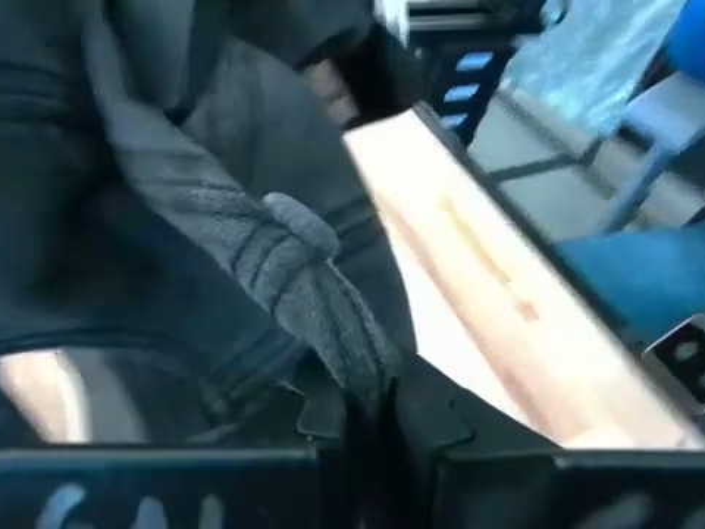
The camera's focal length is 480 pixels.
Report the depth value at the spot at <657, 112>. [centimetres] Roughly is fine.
71
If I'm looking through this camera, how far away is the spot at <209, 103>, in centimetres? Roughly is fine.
10
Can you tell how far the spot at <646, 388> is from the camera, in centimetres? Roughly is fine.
30
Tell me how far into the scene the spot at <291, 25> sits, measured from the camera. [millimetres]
133
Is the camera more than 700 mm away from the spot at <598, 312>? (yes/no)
no
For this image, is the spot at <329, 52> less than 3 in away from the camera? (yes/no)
no
